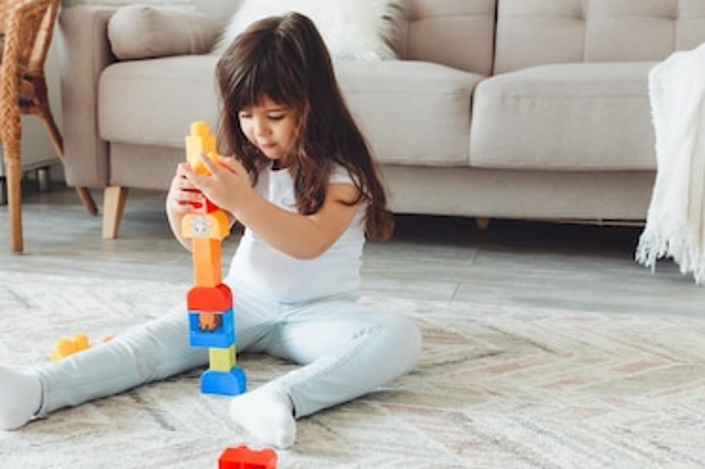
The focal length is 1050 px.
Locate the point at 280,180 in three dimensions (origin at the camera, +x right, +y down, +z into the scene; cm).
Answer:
(-10, -8, 153)

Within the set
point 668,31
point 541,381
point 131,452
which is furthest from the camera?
point 668,31

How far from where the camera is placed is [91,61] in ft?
8.31

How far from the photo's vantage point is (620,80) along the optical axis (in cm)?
221

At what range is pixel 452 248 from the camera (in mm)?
2519

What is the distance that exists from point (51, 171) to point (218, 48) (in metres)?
1.05

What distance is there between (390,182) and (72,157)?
0.81 metres

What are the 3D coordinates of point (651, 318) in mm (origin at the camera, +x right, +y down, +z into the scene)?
(523, 148, 1902)

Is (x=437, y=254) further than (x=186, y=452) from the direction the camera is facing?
Yes

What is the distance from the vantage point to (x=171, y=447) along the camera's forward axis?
1.25 meters

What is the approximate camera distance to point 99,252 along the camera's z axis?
8.01 ft

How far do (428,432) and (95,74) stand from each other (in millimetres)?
1551

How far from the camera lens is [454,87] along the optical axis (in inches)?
90.1

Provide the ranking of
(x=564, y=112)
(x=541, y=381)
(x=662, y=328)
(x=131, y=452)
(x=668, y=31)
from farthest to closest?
(x=668, y=31) > (x=564, y=112) > (x=662, y=328) > (x=541, y=381) > (x=131, y=452)

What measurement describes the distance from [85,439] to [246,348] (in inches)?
15.4

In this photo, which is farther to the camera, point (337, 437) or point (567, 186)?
point (567, 186)

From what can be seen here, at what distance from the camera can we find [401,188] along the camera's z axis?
7.86 ft

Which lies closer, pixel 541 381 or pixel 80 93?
pixel 541 381

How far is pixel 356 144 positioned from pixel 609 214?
37.8 inches

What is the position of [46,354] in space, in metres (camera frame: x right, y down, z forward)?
(-0.48, 0.19, 1.63)

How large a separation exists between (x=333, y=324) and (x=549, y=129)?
0.93m

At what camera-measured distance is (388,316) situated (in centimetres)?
147

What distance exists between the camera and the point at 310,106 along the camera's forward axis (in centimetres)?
145
